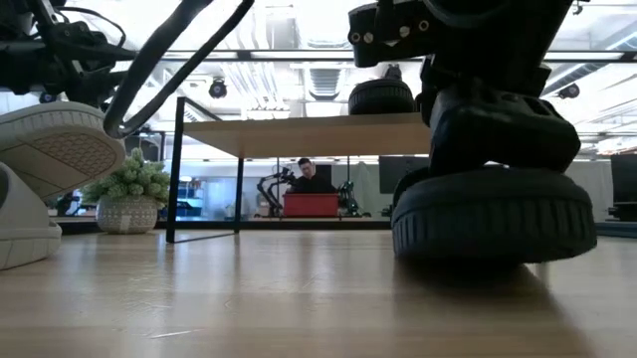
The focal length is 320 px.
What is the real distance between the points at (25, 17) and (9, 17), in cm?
9.7
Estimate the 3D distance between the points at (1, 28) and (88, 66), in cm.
9.0
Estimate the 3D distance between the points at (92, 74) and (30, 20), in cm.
8.9
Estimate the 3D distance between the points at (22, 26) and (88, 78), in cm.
10.2
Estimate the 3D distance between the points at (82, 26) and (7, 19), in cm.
9.6
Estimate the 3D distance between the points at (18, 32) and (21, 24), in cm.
1.4
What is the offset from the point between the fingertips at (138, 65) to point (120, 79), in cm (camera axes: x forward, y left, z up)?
-0.1, 2.0, -1.6
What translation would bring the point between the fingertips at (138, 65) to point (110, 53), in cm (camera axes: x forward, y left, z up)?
-1.7, 2.1, 0.7
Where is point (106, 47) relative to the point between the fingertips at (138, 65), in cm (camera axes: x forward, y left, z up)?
-0.9, 3.2, 1.7
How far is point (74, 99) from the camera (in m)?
0.381
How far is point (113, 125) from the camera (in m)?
0.445
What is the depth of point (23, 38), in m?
0.408
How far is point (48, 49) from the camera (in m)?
0.351
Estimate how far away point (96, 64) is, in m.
0.428
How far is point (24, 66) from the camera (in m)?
0.355
